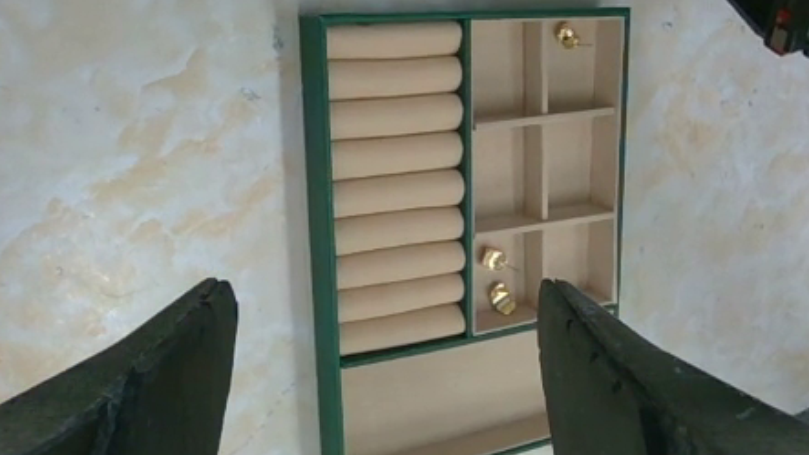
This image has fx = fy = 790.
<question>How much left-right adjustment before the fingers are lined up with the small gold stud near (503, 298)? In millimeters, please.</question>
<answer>For the small gold stud near (503, 298): 58 mm to the right.</answer>
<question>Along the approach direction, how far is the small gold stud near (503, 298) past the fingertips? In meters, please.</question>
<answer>I'd say 0.129 m.</answer>
